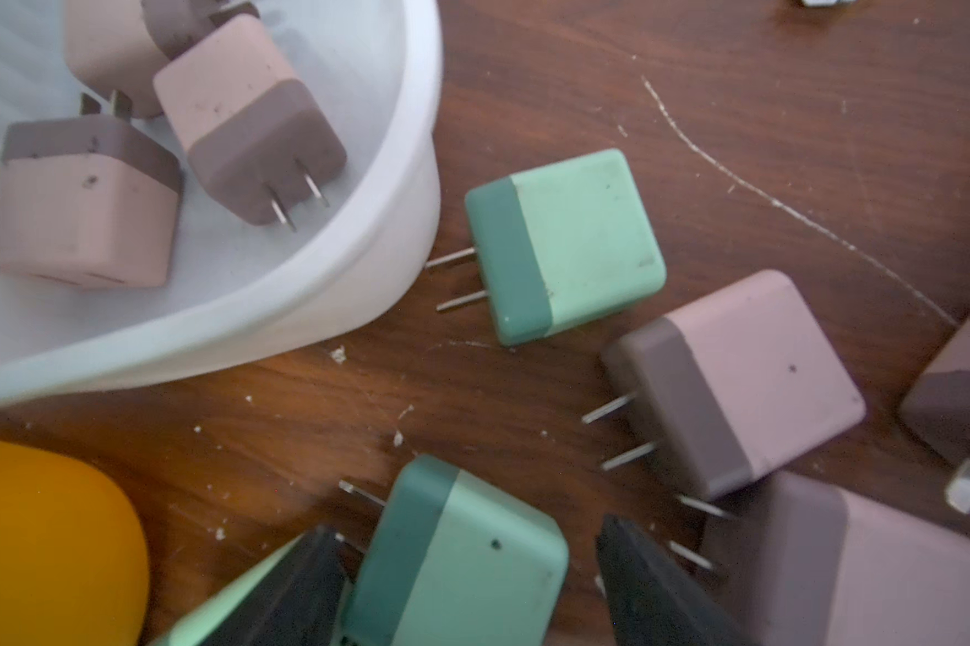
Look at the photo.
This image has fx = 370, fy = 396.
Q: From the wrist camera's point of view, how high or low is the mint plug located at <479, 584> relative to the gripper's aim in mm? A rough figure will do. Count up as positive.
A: -7
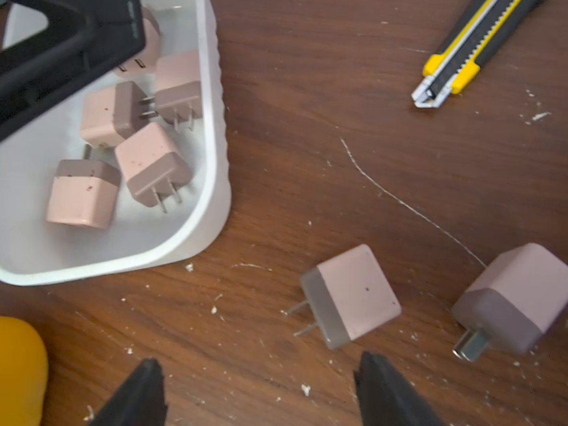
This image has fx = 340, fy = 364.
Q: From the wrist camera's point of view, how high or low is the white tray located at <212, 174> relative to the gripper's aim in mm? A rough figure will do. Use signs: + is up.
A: 5
